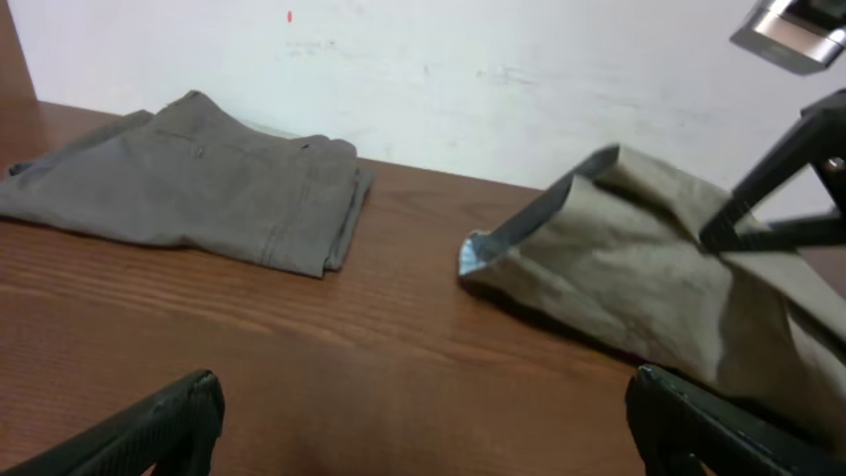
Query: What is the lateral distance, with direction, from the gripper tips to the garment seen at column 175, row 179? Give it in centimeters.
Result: 24.9cm to the left to line up with the garment seen at column 175, row 179.
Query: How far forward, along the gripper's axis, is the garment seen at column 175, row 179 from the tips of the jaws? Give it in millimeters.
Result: Approx. 334mm.
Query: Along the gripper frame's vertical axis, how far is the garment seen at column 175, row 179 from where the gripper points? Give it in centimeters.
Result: In the end effector's frame, the vertical correction needed to align with the garment seen at column 175, row 179 is 6.1cm down.
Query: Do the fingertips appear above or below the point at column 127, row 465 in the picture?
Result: The fingertips appear above the point at column 127, row 465 in the picture.
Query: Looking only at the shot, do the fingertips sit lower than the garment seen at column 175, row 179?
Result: Yes.
